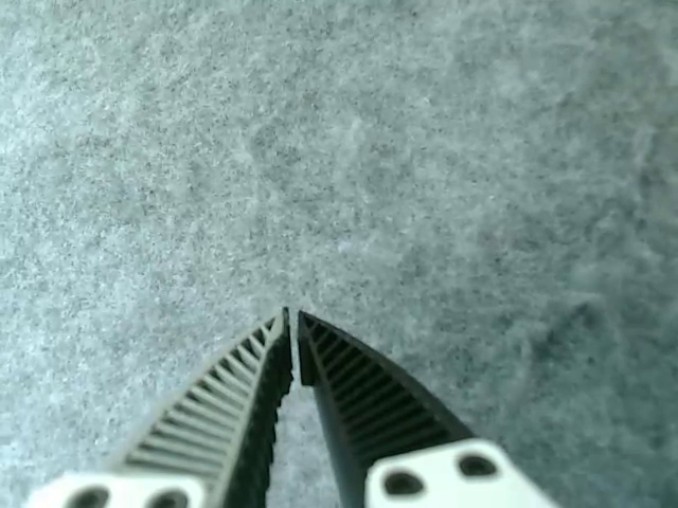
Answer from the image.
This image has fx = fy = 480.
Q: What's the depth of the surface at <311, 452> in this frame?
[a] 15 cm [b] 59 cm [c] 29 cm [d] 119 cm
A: [a]
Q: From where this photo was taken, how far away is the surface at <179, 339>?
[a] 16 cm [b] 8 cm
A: [a]
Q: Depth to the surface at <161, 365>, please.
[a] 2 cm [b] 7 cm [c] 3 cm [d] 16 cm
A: [d]
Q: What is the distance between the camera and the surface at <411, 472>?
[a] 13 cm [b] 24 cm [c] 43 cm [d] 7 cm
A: [d]
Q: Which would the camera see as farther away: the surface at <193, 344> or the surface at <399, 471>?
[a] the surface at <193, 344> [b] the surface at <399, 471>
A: [a]
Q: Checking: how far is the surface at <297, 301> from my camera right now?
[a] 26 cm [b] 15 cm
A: [b]
